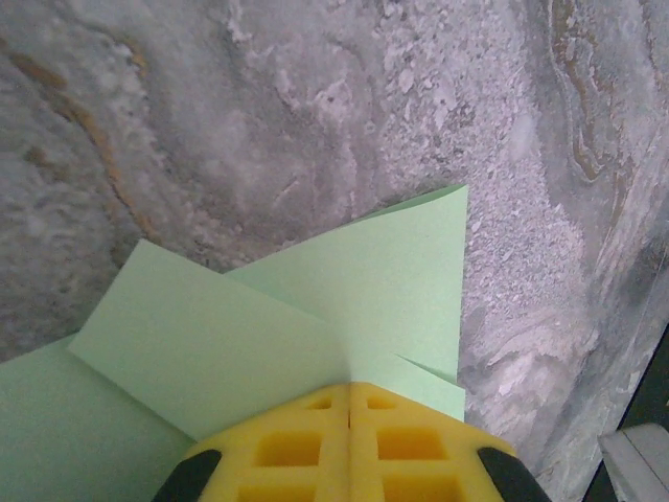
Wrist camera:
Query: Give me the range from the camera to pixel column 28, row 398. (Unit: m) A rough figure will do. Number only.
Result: 0.05
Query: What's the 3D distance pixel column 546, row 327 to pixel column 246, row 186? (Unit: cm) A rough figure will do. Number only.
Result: 14
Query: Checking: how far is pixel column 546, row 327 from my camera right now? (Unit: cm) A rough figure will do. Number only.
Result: 16
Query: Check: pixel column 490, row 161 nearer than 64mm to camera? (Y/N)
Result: N.
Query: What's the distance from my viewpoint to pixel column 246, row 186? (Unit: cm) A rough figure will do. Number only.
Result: 6
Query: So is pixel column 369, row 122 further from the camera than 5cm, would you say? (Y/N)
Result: Y.
